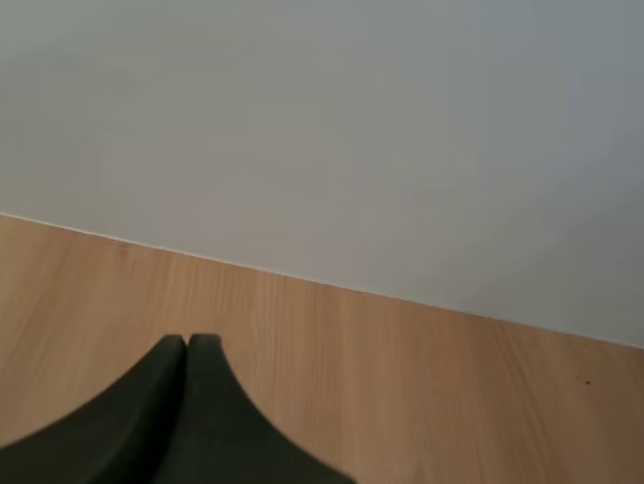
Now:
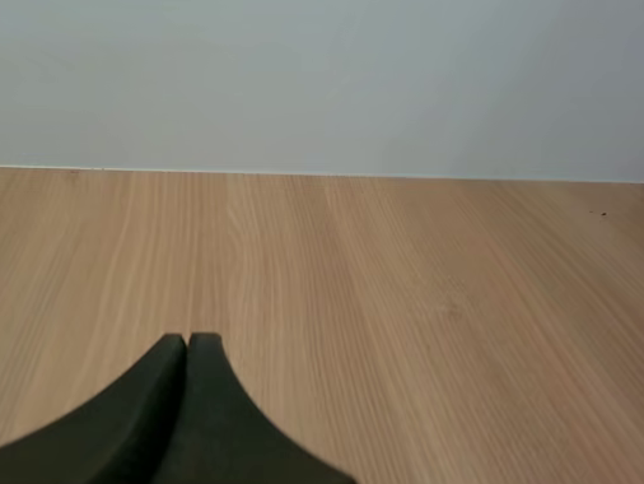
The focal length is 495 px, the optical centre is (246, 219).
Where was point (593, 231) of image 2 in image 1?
[570, 402]
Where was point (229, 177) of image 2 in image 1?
[259, 276]
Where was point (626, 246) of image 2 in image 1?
[594, 426]
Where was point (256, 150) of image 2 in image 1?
[288, 259]
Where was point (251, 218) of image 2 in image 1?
[269, 332]
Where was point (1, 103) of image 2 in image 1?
[70, 185]
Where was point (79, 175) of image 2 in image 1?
[128, 249]
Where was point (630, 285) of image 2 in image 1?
[581, 475]
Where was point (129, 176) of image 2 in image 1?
[171, 259]
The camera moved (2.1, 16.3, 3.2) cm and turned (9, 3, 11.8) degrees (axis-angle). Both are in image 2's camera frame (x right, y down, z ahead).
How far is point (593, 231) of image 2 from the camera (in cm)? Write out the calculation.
In image 1: (570, 402)
Lens distortion: small
With the camera's turn undone = (570, 402) rotated by (-9, -3, -11.8) degrees = (592, 416)
Disparity in y = 416 − 231 = 185 px
Pixels from centre = 416 − 219 = 197 px
Depth = (focal length × move down − pixels from centre × move ahead) / disparity = (495 × 16.3 − 197 × 3.2) / 185 = (8068.5 − 630.4) / 185 = 7438.1 / 185 = 40.2 cm
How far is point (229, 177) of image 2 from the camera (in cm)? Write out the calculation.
In image 1: (259, 276)
Lens distortion: small
With the camera's turn undone = (259, 276) rotated by (-9, -3, -11.8) degrees = (253, 355)
Disparity in y = 355 − 177 = 178 px
Pixels from centre = 355 − 219 = 136 px
Depth = (focal length × move down − pixels from centre × move ahead) / disparity = (495 × 16.3 − 136 × 3.2) / 178 = (8068.5 − 435.2) / 178 = 7633.3 / 178 = 42.9 cm
